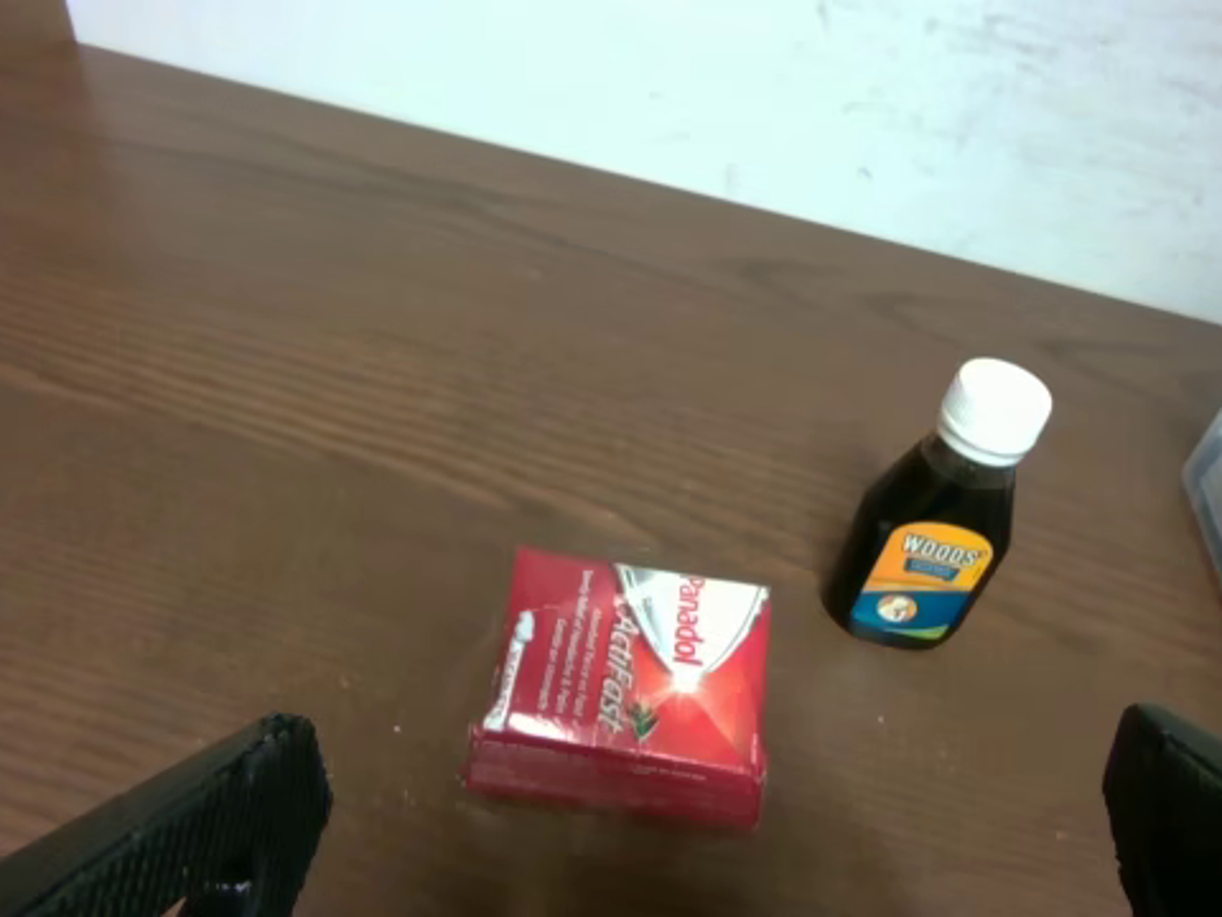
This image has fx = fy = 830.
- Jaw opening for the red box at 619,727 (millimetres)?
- 77 mm
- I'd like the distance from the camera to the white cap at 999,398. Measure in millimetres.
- 251 mm
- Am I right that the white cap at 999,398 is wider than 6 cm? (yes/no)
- no
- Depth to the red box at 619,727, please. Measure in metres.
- 0.23 m
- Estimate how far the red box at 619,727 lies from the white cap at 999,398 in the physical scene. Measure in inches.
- 6 in
